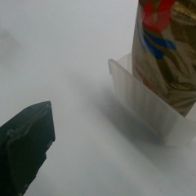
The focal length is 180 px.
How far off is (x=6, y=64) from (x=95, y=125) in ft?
0.69

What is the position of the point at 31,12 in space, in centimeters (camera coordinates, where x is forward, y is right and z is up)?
(43.1, -15.2, 19.8)

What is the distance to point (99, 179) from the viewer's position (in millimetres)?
219

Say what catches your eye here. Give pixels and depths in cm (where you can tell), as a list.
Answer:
- clear bin [144, 101]
- gold packet [185, 49]: 11.4 cm

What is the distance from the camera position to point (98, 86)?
29.6 centimetres

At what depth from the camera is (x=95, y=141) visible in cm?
24.5

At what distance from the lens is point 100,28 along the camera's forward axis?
1.249 ft

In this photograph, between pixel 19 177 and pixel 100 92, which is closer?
pixel 19 177

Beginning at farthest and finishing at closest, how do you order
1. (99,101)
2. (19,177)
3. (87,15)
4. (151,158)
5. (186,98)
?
(87,15) > (99,101) > (151,158) > (186,98) > (19,177)

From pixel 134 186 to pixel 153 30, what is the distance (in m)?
0.18

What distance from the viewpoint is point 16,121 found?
0.07 meters

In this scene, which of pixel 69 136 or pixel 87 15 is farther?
pixel 87 15

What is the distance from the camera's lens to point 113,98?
0.917ft

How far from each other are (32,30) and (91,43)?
0.441 ft

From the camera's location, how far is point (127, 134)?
245 mm

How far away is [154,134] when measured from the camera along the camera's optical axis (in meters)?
0.24

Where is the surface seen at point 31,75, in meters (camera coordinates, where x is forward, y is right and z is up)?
(0.323, -0.114, 0.039)

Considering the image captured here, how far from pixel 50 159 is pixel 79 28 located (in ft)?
0.90
